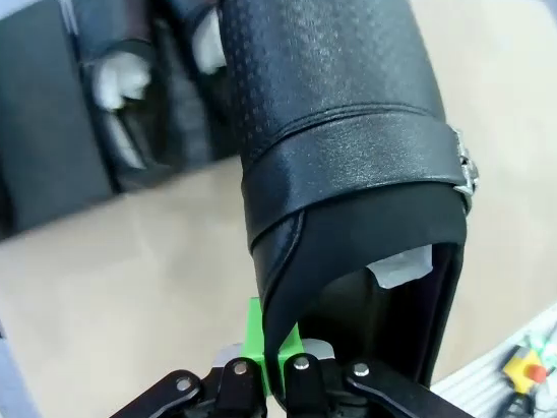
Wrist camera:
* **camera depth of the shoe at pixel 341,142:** 0.099 metres
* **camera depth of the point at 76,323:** 0.411 metres
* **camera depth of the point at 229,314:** 0.447 metres
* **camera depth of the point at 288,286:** 0.103 metres
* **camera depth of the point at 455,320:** 0.502 metres
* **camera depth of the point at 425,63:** 0.113 metres
